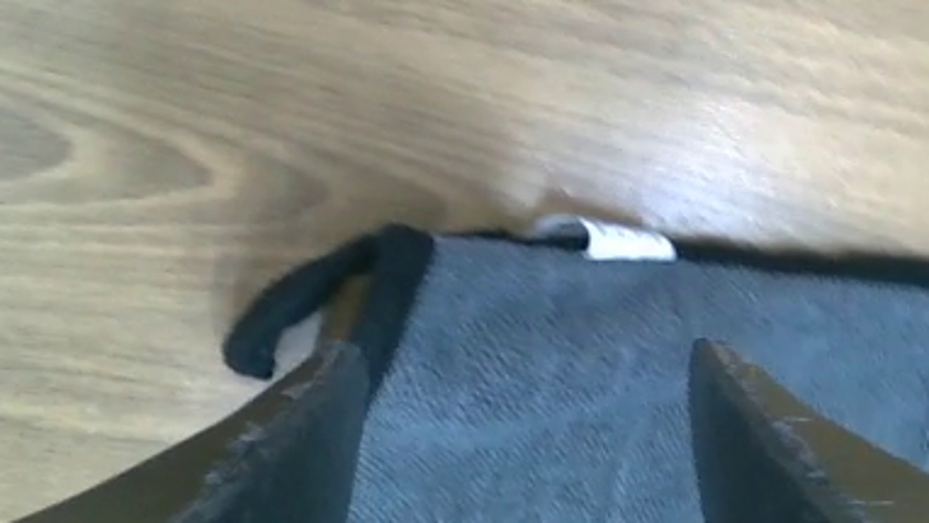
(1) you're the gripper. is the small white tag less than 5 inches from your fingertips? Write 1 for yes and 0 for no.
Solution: 1
